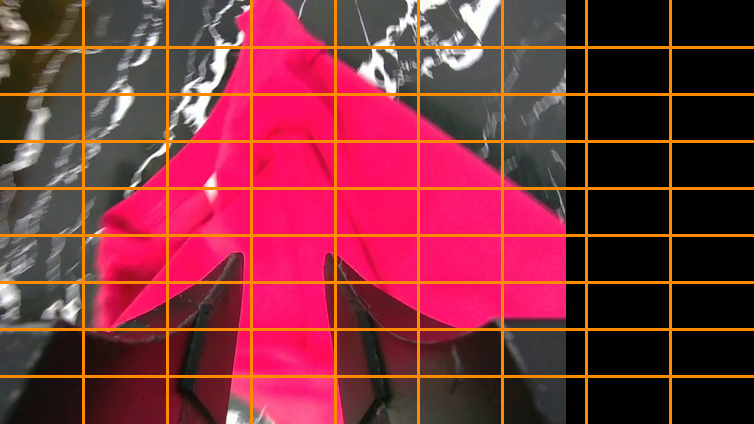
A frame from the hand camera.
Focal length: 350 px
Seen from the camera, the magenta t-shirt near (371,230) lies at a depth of 21cm.
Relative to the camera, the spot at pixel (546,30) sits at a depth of 19cm.
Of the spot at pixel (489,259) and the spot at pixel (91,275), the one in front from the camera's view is the spot at pixel (489,259).
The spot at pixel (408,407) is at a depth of 6cm.
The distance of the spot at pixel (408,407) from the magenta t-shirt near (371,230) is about 16cm.
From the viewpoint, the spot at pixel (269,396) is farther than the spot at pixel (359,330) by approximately 15cm.
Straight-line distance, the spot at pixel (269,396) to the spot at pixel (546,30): 28cm.
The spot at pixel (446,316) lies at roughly 21cm from the camera.
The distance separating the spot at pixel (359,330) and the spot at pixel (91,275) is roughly 25cm.
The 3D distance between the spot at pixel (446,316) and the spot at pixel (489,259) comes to 4cm.
